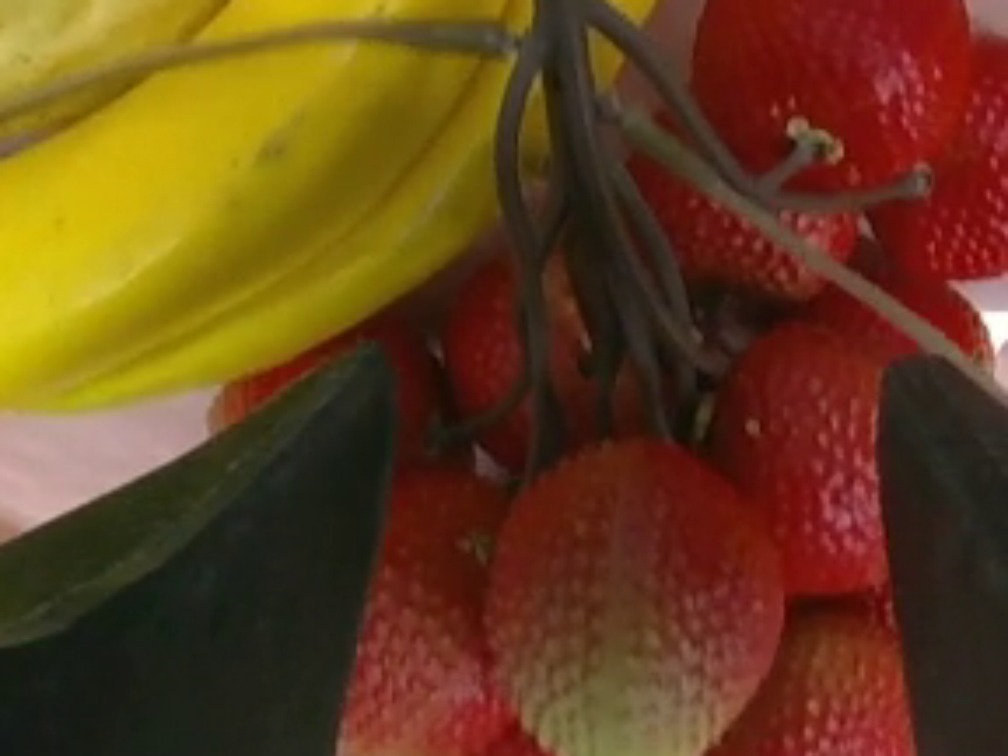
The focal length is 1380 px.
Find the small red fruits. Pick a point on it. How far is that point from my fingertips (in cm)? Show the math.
Where the fingertips would meet: at (643, 389), depth ≈ 14.9 cm
Small red fruits: at (624, 586), depth ≈ 15.3 cm
Forward = object depth - fingertip depth = 15.3 - 14.9 = 0.4 cm
Right of the fingertips ≈ -0.2 cm
Down from the fingertips ≈ 2.3 cm
Straight-line distance = √(forward² + right² + down²) = √(0.4² + (-0.2)² + 2.3²) = 2.3 cm
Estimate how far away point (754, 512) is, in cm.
16.8
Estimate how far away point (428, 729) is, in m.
0.17
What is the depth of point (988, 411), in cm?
12.1
